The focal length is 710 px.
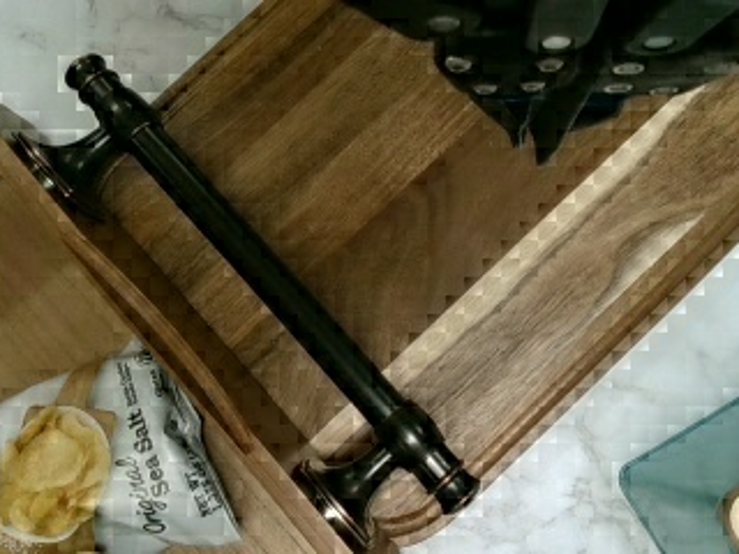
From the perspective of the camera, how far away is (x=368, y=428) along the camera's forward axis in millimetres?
422

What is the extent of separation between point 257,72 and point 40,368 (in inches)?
8.78

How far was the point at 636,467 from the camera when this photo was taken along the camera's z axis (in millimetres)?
413

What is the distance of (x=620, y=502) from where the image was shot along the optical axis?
0.420m

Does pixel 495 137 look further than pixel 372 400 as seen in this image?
Yes

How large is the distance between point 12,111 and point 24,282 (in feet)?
0.392

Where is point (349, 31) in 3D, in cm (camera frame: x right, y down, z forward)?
(-1.3, -15.9, 46.1)

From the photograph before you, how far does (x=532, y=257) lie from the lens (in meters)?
0.431

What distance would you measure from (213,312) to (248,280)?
0.074 meters

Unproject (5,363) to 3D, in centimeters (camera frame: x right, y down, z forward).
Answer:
(-21.2, 5.1, 42.5)

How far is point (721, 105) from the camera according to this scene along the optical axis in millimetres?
434

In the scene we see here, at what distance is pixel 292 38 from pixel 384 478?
283mm

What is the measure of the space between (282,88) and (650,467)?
0.317m

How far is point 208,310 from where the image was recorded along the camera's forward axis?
438mm

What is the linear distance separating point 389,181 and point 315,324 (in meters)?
0.123

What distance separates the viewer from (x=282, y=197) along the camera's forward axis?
44.8 centimetres

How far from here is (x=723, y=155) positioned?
1.414 feet

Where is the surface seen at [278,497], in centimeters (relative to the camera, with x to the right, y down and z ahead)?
(-4.1, 10.0, 32.5)

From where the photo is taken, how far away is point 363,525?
33.9cm
